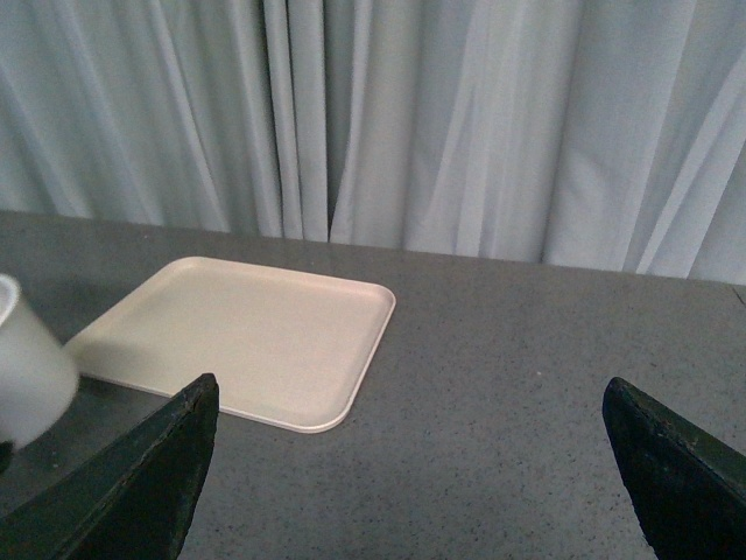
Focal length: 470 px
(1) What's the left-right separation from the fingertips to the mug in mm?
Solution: It comes to 232 mm to the left.
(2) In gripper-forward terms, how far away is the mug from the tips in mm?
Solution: 155 mm or so.
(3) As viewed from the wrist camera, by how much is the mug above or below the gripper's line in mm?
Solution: About 154 mm down.
